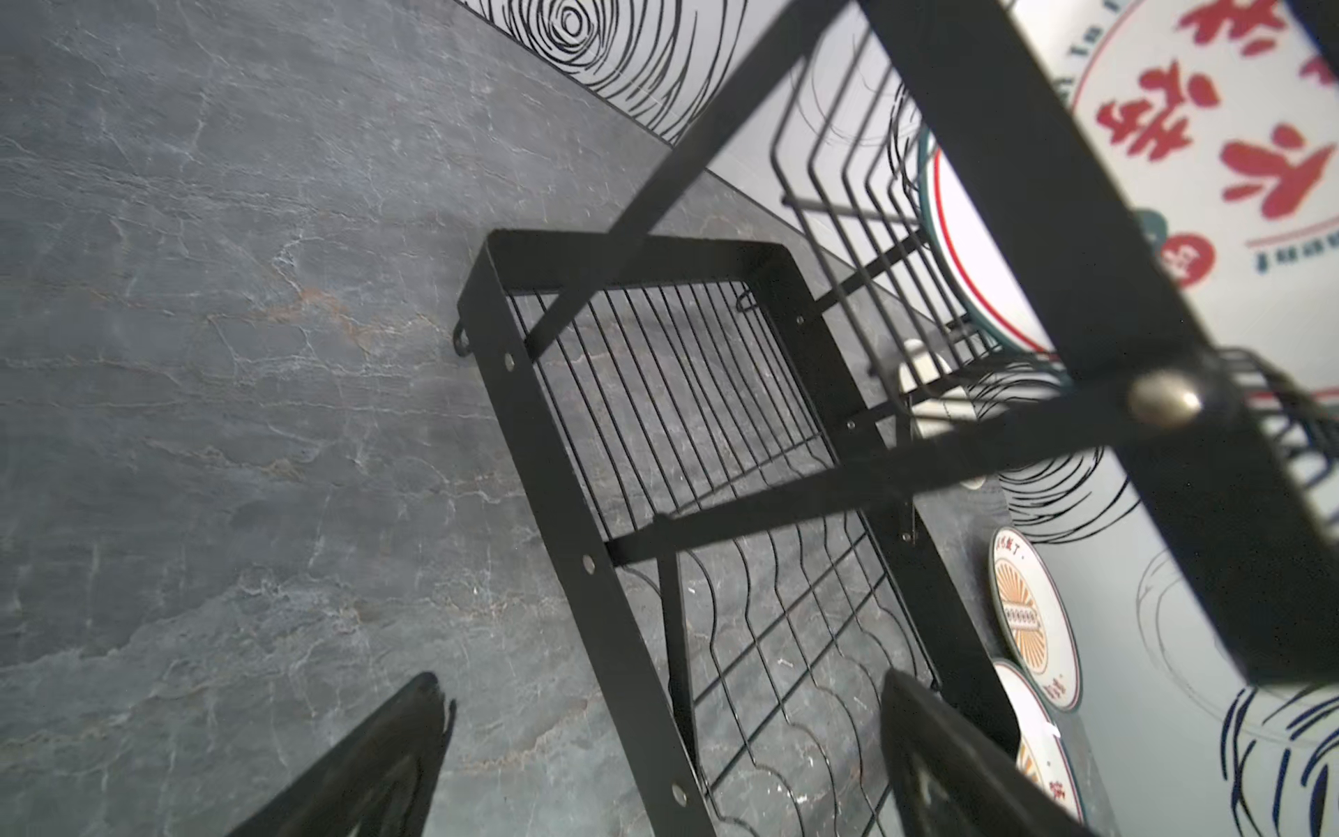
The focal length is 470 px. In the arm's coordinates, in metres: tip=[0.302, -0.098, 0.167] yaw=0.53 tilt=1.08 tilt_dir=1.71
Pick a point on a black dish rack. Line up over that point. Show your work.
Black dish rack: at (708, 399)
Where the gripper would land: (451, 694)
Error right in the picture ~ 0.152 m
Error up in the picture ~ 0.188 m
Picture right, in the arm's axes = (cos(yaw), sin(yaw)) = (cos(0.53), sin(0.53)) = (0.863, 0.506)
Picture up, in the arm's axes = (-sin(yaw), cos(yaw)) = (-0.506, 0.863)
Move = error right * picture right + error up * picture up = 0.152 * (0.863, 0.506) + 0.188 * (-0.506, 0.863) = (0.036, 0.239) m
New position = tip + move = (0.302, -0.098) + (0.036, 0.239) = (0.338, 0.141) m
Distance to move = sqrt(0.036**2 + 0.239**2) = 0.242 m
Lined up to begin with (within 0.02 m)? 0.242 >= 0.02, so no
